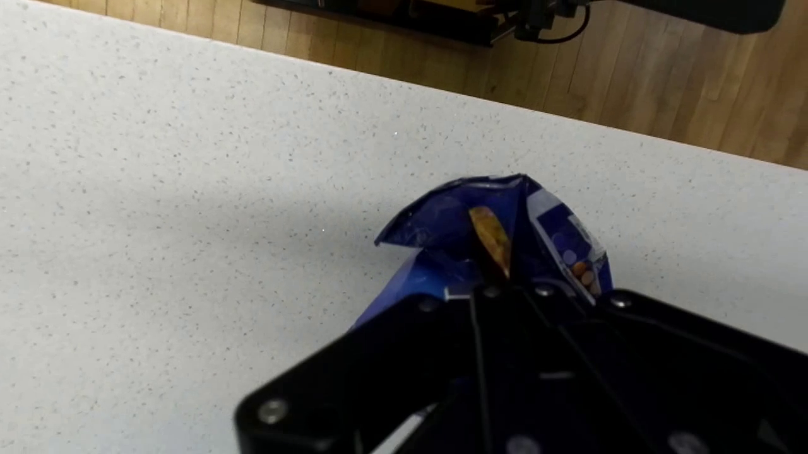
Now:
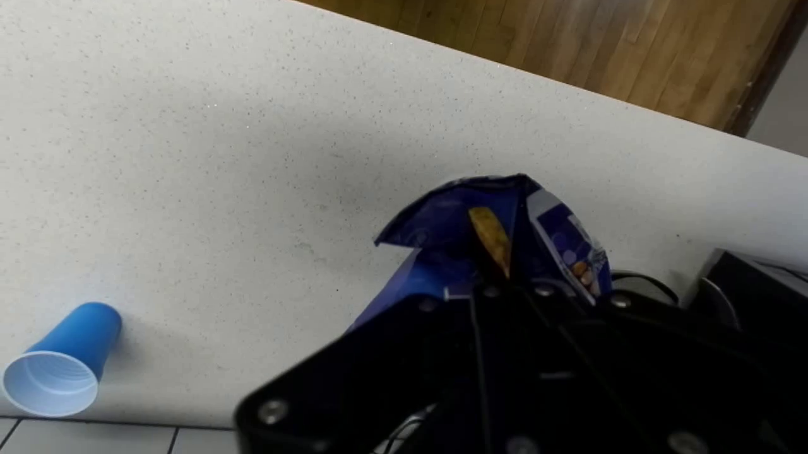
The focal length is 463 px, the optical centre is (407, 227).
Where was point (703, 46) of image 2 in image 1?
[792, 98]
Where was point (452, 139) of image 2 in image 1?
[622, 251]
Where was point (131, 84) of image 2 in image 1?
[212, 218]
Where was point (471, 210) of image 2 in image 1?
moved
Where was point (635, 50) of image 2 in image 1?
[718, 107]
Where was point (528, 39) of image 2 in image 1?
[600, 106]
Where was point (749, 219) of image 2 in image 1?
out of view
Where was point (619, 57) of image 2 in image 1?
[701, 116]
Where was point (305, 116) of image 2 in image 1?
hidden
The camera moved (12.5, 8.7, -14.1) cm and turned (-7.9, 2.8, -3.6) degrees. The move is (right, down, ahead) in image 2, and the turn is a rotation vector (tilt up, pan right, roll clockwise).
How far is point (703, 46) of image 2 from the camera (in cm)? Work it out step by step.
Same point in image 1: (792, 98)
Lens distortion: small
With the camera's turn undone = (792, 98) rotated by (7.9, -2.8, 3.6) degrees = (780, 57)
Parallax in x = 780 - 703 = 77 px
Pixels from centre = 780 - 407 = 373 px
Depth = (focal length * move right - pixels from centre * move ahead) / parallax = (463 * 12.5 - 373 * (-14.1)) / 77 = (5787.5 - (-5259.3)) / 77 = 11046.8 / 77 = 143.5 cm
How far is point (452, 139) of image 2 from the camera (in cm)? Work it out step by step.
Same point in image 1: (622, 251)
Lens distortion: small
With the camera's turn undone = (622, 251) rotated by (7.9, -2.8, 3.6) degrees = (595, 200)
Parallax in x = 595 - 452 = 143 px
Pixels from centre = 595 - 407 = 188 px
Depth = (focal length * move right - pixels from centre * move ahead) / parallax = (463 * 12.5 - 188 * (-14.1)) / 143 = (5787.5 - (-2650.8)) / 143 = 8438.3 / 143 = 59.0 cm
